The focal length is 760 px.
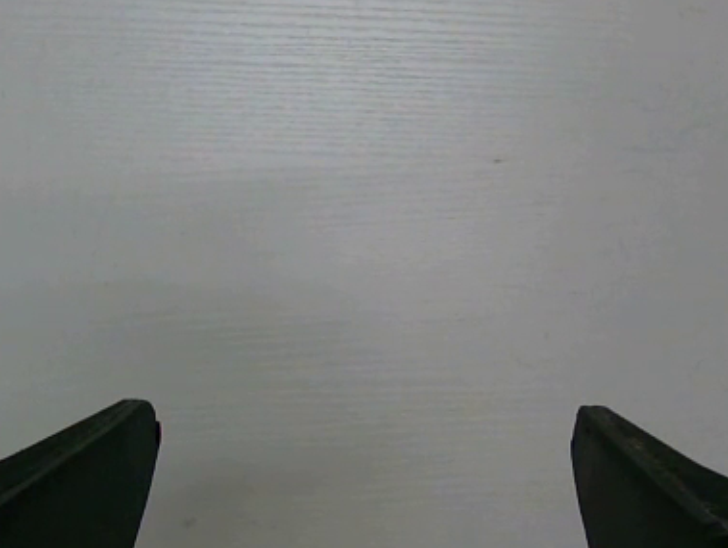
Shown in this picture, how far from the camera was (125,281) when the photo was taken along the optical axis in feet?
1.079

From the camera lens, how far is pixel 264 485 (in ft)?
1.121

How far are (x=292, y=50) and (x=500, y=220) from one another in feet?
0.393

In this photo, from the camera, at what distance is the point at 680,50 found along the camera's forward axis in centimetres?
36.7

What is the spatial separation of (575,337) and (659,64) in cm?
13.7

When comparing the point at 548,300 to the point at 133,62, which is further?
the point at 548,300

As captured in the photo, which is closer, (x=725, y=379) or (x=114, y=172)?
(x=114, y=172)

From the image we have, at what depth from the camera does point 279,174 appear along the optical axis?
0.338 m

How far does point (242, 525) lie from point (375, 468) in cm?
6.7

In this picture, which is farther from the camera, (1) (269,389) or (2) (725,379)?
(2) (725,379)

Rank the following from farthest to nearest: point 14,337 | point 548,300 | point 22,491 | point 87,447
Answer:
point 548,300 → point 14,337 → point 87,447 → point 22,491

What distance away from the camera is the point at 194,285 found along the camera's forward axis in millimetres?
333

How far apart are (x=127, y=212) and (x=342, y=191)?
93 mm

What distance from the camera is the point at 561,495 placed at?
366 millimetres

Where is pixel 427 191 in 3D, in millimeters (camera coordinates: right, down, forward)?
(29, -37, 349)

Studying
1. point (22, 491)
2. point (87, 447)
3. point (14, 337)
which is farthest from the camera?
point (14, 337)

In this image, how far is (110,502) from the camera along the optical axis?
4.99 inches

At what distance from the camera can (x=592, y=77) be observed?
14.16 inches

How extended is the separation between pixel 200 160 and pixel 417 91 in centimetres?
10.1

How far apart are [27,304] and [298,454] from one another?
134mm

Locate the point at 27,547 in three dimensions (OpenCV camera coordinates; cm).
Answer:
(-4.5, 3.6, 9.8)

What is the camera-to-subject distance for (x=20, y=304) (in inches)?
12.69

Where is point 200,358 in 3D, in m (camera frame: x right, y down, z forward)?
(-0.072, 0.038, 0.335)
